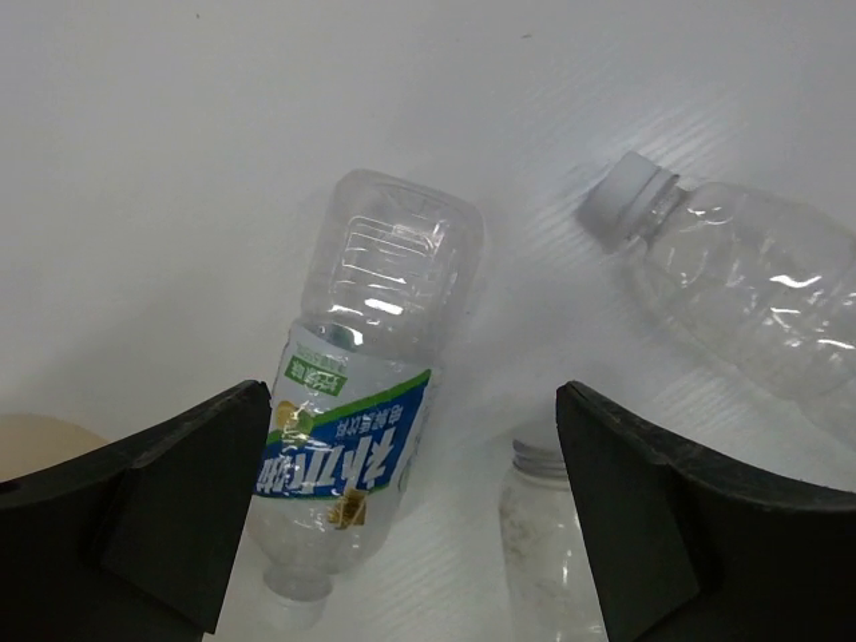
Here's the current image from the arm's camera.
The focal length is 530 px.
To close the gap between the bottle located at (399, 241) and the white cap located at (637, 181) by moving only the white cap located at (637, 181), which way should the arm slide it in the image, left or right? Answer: left
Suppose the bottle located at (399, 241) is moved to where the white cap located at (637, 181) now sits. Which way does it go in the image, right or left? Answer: right
